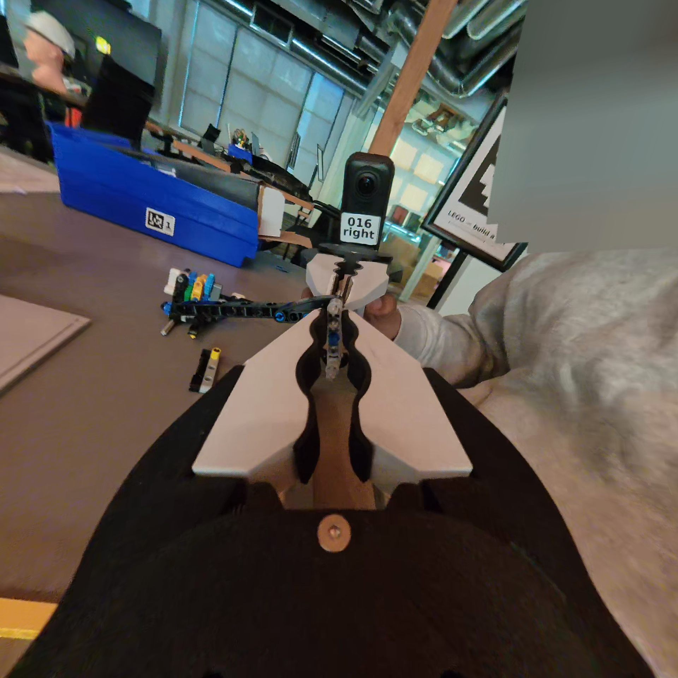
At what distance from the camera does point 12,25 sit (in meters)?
3.83

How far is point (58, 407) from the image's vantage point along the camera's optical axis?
0.573 ft

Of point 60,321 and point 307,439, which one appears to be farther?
point 60,321

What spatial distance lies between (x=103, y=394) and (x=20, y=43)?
6719 mm

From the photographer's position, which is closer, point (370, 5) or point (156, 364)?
point (156, 364)

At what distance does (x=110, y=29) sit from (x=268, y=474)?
6.75 meters

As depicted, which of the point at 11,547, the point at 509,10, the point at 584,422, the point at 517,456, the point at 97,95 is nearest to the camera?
the point at 517,456

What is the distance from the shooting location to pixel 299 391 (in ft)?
0.28

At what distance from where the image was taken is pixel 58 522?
13.1 cm

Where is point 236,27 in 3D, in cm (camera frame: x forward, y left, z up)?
(491.3, 177.2, 538.9)

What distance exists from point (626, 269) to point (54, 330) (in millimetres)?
432

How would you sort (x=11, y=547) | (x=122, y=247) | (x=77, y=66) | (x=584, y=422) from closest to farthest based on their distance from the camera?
(x=11, y=547) < (x=584, y=422) < (x=122, y=247) < (x=77, y=66)

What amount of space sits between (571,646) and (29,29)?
3406 mm

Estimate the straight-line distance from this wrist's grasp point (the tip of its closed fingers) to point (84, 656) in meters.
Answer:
0.13

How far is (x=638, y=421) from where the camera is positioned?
0.16 metres

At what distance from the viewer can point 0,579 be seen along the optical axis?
0.11 m

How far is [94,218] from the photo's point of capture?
43.4cm

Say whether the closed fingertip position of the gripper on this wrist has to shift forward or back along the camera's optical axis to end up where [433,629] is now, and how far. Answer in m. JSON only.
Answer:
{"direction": "back", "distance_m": 0.113}

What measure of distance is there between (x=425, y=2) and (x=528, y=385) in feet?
14.39

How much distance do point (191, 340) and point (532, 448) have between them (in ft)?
1.00

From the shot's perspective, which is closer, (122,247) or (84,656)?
(84,656)

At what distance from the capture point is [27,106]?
179.6 cm

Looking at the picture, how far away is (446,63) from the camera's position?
316.3 centimetres

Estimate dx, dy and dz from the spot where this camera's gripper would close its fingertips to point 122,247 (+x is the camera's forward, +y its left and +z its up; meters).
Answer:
(0.238, 0.298, 0.111)

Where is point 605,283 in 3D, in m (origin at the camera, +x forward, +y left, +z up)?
(0.216, -0.202, 0.042)

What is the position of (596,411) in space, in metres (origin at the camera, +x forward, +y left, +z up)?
(0.184, -0.167, -0.047)

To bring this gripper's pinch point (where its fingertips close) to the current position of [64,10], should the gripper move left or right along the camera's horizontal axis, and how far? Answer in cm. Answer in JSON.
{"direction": "left", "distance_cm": 372.0}
